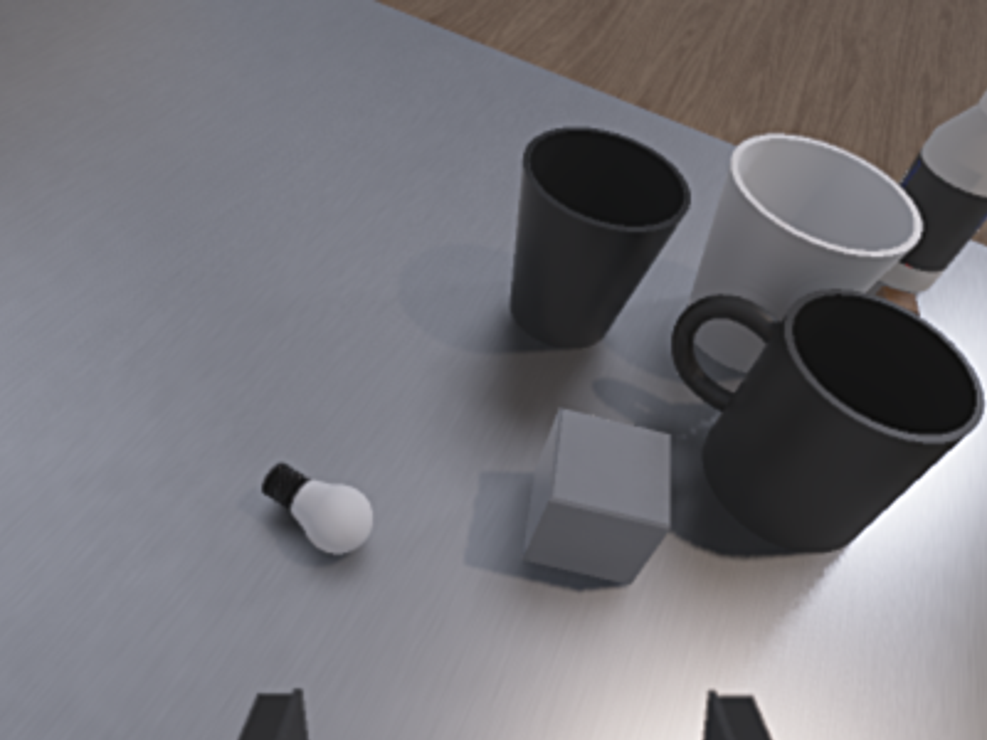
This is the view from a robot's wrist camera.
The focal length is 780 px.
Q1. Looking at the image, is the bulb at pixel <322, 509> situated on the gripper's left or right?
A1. left

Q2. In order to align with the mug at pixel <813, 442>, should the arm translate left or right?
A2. right

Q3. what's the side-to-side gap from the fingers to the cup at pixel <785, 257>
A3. 11.7 centimetres to the right

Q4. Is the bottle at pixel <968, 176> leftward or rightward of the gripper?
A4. right

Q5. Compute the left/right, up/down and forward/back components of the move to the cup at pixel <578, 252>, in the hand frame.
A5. 3.1 centimetres to the right, 3.8 centimetres up, 23.0 centimetres forward

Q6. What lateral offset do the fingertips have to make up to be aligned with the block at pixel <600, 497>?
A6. 3.4 centimetres to the right

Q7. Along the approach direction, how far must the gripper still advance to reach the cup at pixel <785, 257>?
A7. 23.6 centimetres

